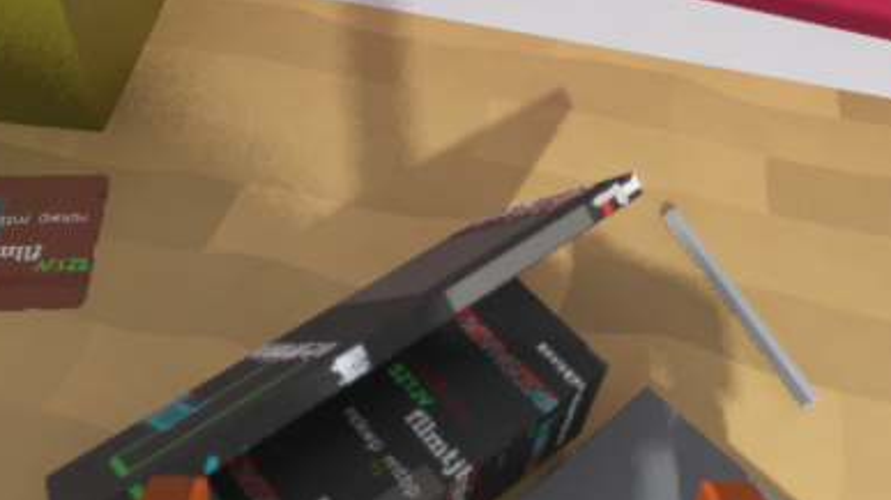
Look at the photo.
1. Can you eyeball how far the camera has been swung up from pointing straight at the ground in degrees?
~39 deg
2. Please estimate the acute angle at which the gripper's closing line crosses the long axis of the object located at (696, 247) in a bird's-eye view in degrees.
~69 deg
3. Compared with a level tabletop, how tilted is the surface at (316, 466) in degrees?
~0 deg
